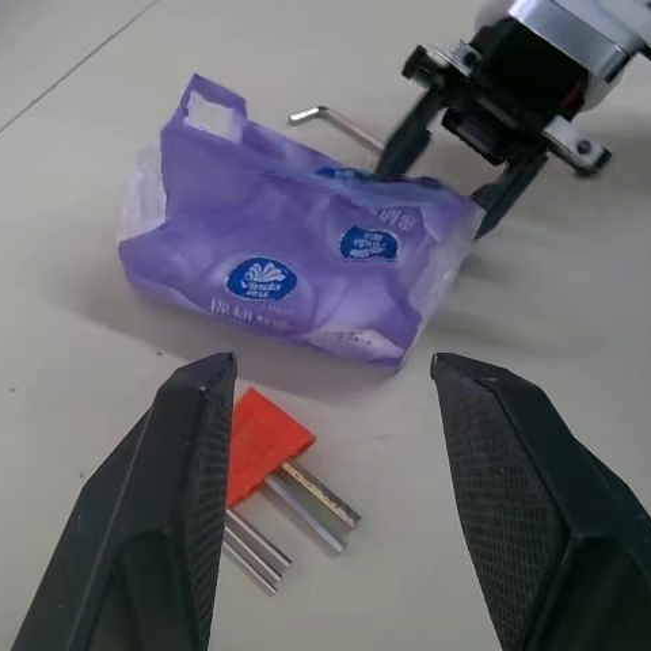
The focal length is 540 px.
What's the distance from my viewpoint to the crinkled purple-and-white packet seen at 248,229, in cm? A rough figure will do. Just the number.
21
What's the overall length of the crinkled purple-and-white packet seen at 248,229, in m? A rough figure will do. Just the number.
0.13
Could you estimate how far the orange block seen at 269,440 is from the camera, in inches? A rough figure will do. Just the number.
7
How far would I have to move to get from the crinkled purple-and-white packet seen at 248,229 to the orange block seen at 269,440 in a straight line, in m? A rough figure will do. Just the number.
0.08
